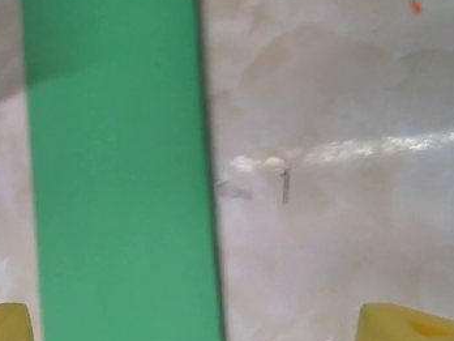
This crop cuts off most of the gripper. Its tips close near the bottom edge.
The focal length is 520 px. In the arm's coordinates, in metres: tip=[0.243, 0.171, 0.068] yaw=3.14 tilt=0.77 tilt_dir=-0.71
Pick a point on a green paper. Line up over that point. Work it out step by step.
Green paper: at (111, 35)
Spot straight below the gripper: (323, 264)
Error right in the picture ≈ -0.079 m
Error up in the picture ≈ 0.073 m
Picture right, in the arm's axes = (cos(yaw), sin(yaw)) = (cos(3.14), sin(3.14)) = (-1.000, 0.002)
Picture up, in the arm's axes = (-sin(yaw), cos(yaw)) = (-0.002, -1.000)
Move = error right × picture right + error up × picture up = -0.079 × (-1.000, 0.002) + 0.073 × (-0.002, -1.000) = (0.079, -0.073) m
Goal = tip + move = (0.243, 0.171) + (0.079, -0.073) = (0.322, 0.098) m
Distance to move = √(0.079² + (-0.073)²) = 0.108 m
Lined up before the move (within 0.02 m)? 0.108 ≥ 0.02, so no
